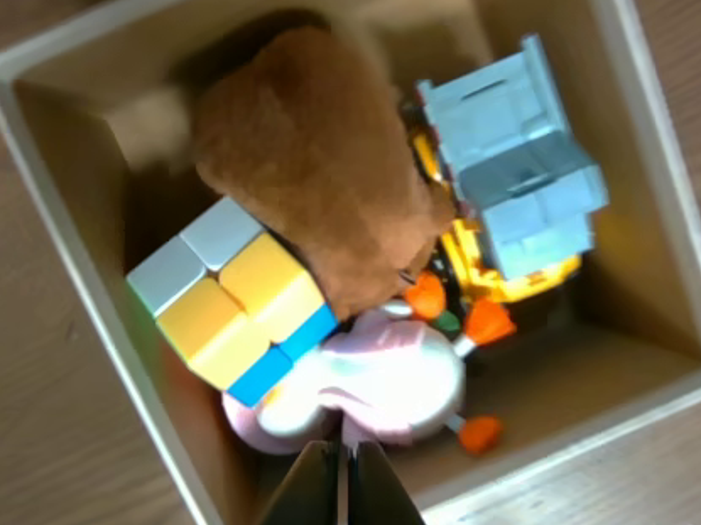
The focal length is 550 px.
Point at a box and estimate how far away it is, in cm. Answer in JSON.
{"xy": [88, 86], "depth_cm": 19.7}
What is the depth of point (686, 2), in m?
0.262
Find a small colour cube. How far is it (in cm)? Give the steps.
Position in the image: (220, 343)
Endpoints: (179, 299), (246, 370)
Size in the image = sqrt((246 - 179)**2 + (370 - 299)**2) = 98 px
Actual size ~ 3.4 cm
Depth = focal length * actual size / size in the image = 550 * 3.4 / 98 = 19.1 cm
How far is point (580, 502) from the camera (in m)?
0.296
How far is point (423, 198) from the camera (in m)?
0.208
